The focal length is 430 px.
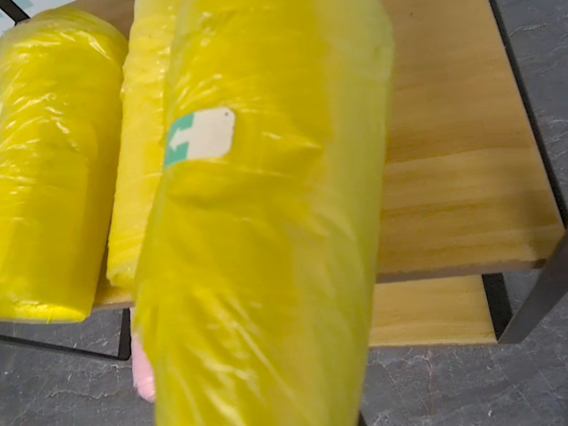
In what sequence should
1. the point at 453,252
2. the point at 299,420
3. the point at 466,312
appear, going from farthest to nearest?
the point at 466,312, the point at 453,252, the point at 299,420

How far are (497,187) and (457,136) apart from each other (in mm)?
24

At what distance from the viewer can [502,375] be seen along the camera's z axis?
0.946 ft

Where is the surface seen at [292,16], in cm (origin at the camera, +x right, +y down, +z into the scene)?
(0.1, -3.9, 8.9)

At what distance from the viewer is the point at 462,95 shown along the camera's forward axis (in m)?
0.173

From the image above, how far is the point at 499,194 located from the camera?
0.508 ft

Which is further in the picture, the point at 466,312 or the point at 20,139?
the point at 466,312

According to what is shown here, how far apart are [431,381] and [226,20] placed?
0.272m

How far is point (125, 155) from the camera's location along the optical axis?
6.39 inches

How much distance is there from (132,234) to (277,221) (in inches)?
3.63

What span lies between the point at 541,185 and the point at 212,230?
12.6 centimetres

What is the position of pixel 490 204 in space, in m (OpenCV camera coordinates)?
(0.070, -0.003, 0.154)

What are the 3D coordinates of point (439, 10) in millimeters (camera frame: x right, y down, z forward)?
(68, -83, 190)

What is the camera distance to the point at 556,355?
0.932 ft

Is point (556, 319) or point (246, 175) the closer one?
point (246, 175)

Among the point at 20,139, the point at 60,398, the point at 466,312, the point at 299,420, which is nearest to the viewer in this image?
the point at 299,420

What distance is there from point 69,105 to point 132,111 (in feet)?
0.129

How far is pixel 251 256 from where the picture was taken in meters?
0.071

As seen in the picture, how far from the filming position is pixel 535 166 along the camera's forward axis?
0.154 metres

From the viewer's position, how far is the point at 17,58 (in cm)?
18.5

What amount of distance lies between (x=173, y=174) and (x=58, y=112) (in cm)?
12.8

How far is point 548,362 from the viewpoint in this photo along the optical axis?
28.4 cm

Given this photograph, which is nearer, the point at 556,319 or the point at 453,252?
the point at 453,252
